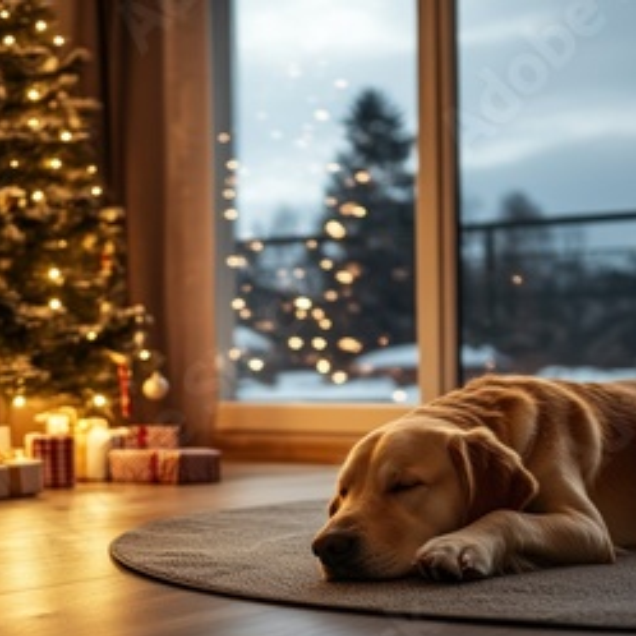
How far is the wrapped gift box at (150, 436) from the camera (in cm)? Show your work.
Edge pixels: (112, 436), (179, 436)
Physical span ~ 22.3 cm
Apparent span = 179 - 112 = 67 px
Focal length ~ 1300 px
Distance from the camera = focal length * physical span / apparent span = 1300 * 22.3 / 67 = 432.7 cm
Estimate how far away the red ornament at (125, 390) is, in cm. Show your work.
Edge pixels: (124, 361), (125, 419)
Physical span ~ 20.7 cm
Apparent span = sqrt((125 - 124)**2 + (419 - 361)**2) = 58 px
Distance from the camera = focal length * physical span / apparent span = 1300 * 20.7 / 58 = 464.0 cm
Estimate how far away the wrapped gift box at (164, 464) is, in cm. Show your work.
Edge pixels: (108, 466), (220, 466)
Physical span ~ 34.5 cm
Apparent span = 220 - 108 = 112 px
Distance from the camera = focal length * physical span / apparent span = 1300 * 34.5 / 112 = 400.4 cm
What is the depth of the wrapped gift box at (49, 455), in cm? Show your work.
Edge pixels: (49, 434), (49, 488)
Physical span ~ 16.6 cm
Apparent span = 488 - 434 = 54 px
Distance from the camera = focal length * physical span / apparent span = 1300 * 16.6 / 54 = 399.6 cm
